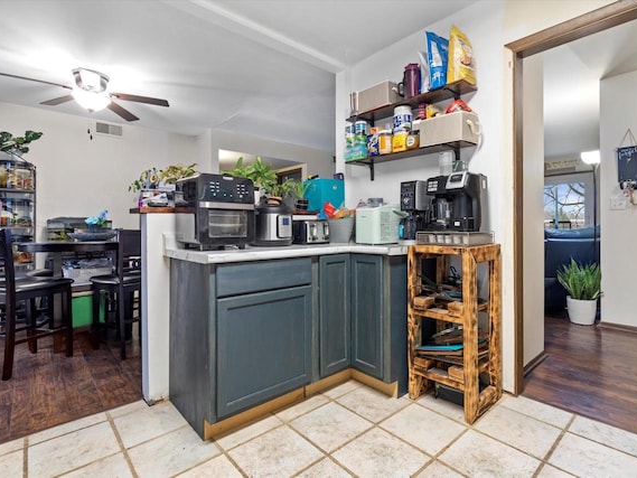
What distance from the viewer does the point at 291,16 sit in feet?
7.85

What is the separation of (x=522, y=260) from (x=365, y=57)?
77.5 inches

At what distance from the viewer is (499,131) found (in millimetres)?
2074

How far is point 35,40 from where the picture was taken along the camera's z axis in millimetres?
2885

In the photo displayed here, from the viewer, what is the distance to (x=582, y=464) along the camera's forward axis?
1438mm

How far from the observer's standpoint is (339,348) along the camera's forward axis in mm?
2167

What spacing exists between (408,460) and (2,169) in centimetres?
490

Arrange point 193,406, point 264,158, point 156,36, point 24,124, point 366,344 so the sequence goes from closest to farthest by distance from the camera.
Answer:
point 193,406 → point 366,344 → point 156,36 → point 24,124 → point 264,158

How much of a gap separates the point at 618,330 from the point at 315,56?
12.1 feet

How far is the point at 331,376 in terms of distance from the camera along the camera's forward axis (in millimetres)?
2172

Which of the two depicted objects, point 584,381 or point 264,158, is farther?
point 264,158

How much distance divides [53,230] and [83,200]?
604mm

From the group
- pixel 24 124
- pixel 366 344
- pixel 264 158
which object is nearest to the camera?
pixel 366 344

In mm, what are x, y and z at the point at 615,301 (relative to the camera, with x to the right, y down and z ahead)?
(2838, 600, 3319)

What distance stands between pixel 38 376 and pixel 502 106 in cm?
343

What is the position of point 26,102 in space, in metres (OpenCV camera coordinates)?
(-3.46, -1.62, 4.33)

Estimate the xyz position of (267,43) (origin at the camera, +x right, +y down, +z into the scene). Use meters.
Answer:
(-0.38, -1.46, 2.66)

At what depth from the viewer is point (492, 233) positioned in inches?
82.8

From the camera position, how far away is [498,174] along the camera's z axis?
2.08m

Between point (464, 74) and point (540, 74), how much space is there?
811mm

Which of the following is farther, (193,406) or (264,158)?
(264,158)

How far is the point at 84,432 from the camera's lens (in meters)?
1.78
